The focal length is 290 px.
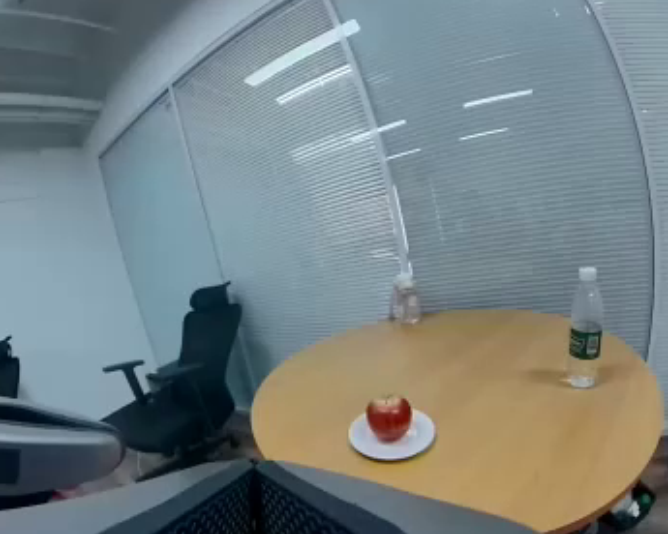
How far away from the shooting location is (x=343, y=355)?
35.08 inches

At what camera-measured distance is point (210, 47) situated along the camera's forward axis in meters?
1.438

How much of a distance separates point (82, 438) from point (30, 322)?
237.6cm

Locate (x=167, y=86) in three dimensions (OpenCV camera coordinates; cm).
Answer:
(-99.5, -123.1, 159.4)

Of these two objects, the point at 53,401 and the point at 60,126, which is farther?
the point at 60,126

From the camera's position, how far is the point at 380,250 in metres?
1.341

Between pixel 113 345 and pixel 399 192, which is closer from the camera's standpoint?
pixel 399 192

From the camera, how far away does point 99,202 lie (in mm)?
1996

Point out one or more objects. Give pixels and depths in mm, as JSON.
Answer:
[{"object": "apple", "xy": [392, 415], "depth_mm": 442}]

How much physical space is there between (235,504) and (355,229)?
1.322 metres

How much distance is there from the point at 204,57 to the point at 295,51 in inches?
23.65

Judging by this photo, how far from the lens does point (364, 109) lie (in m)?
1.266

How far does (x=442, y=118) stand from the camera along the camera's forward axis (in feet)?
3.854

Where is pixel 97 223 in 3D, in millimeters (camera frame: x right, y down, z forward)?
(-1920, -443, 1949)

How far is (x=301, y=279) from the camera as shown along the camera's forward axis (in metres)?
1.499

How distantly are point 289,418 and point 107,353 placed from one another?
6.867 ft

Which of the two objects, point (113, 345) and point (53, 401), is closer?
point (53, 401)

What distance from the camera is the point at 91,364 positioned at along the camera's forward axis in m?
1.656
